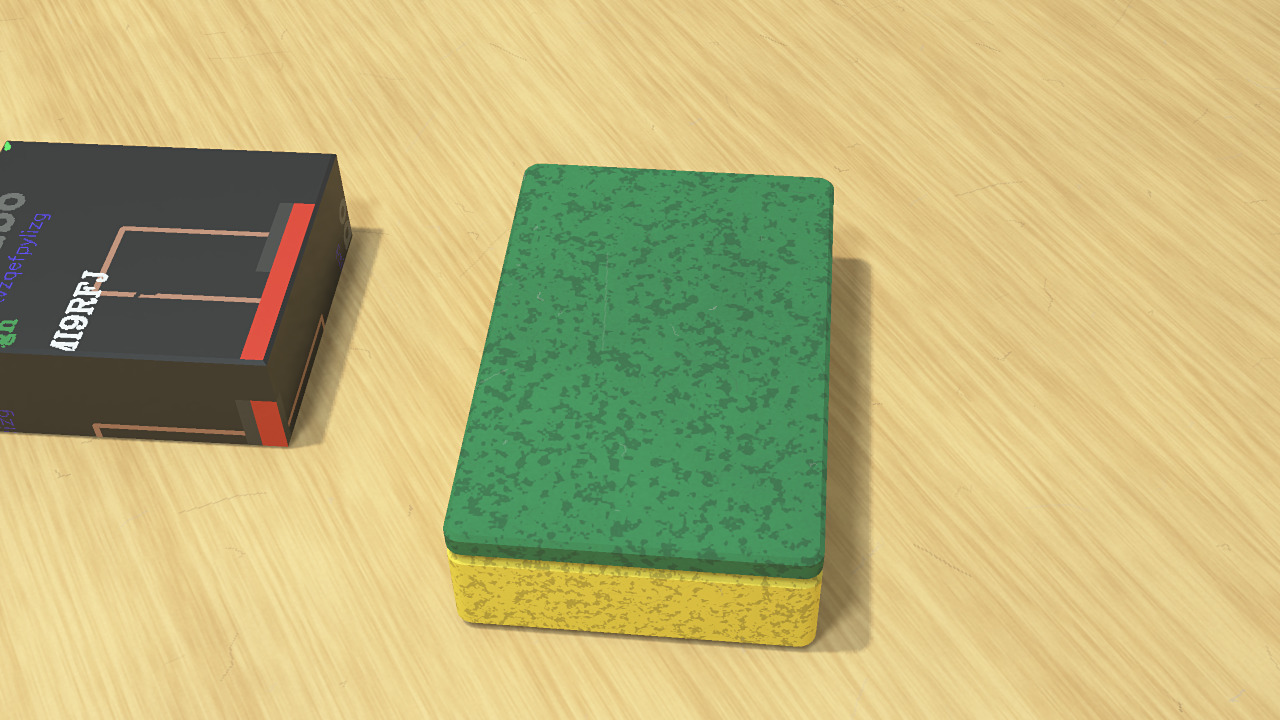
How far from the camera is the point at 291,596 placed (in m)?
0.322

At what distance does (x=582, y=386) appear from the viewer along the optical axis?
0.320 metres

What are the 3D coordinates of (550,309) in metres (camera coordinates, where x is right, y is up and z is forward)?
(-0.019, 0.010, 0.335)

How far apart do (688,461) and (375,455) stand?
0.253ft

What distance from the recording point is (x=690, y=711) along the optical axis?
302 millimetres

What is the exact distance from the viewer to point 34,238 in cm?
35.6

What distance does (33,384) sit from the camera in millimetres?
340

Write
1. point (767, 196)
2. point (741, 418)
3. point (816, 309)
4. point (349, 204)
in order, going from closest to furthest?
point (741, 418) < point (816, 309) < point (767, 196) < point (349, 204)

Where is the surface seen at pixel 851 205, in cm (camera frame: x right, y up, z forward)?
(5.2, 3.8, 40.0)

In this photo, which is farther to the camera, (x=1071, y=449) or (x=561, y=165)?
(x=561, y=165)

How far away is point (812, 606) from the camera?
0.986 feet

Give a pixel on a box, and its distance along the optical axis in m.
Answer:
(164, 289), 0.344 m

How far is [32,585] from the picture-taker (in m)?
0.325

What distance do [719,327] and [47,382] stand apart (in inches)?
5.56

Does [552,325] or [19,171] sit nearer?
[552,325]

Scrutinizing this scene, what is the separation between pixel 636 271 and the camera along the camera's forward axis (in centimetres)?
34.3

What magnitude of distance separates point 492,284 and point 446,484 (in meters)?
0.061

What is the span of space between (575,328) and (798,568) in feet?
0.239
